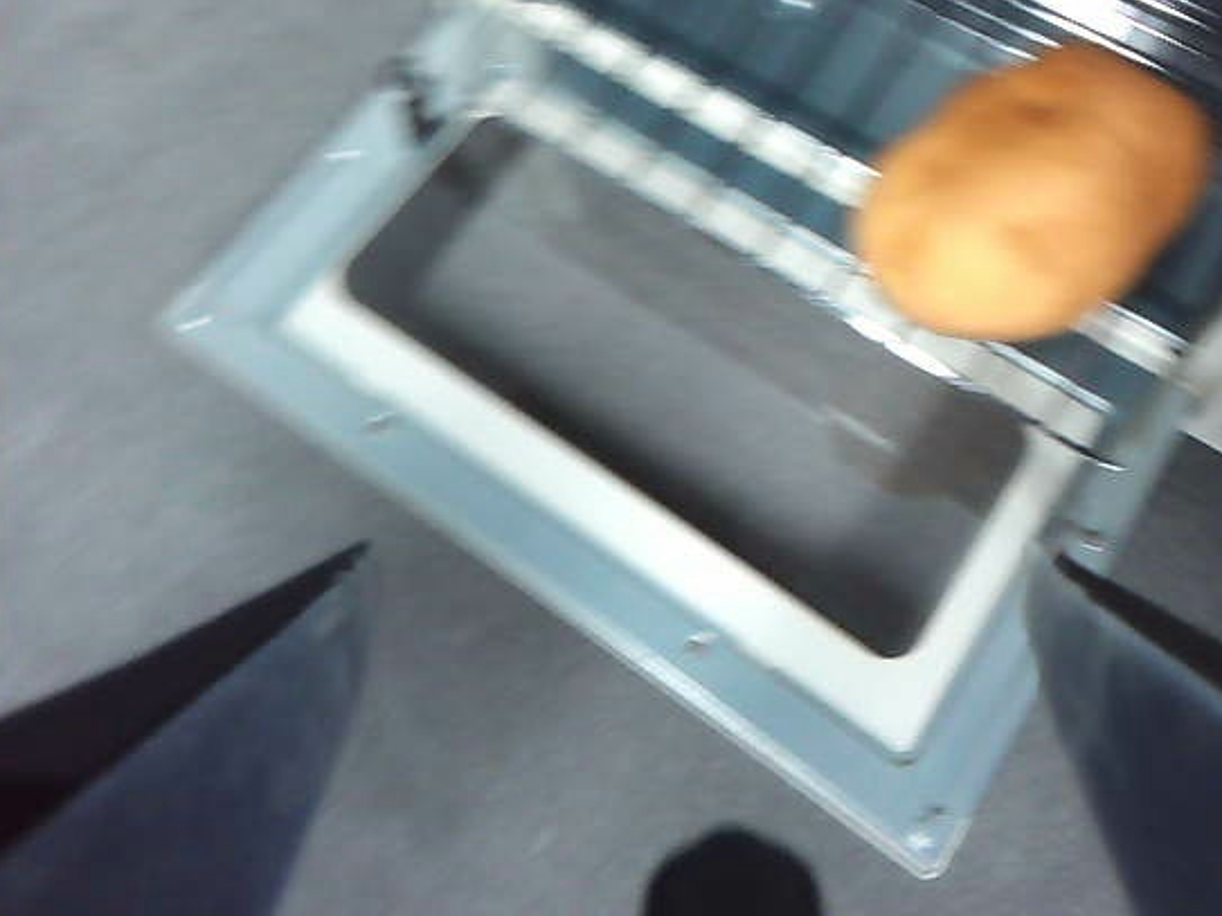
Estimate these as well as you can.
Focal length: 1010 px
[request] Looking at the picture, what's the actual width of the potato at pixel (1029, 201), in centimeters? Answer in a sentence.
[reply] The width across the potato at pixel (1029, 201) works out to 8.7 centimetres.
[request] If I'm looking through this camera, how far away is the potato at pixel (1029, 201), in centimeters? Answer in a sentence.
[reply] The camera is separated from the potato at pixel (1029, 201) by 25.1 centimetres.
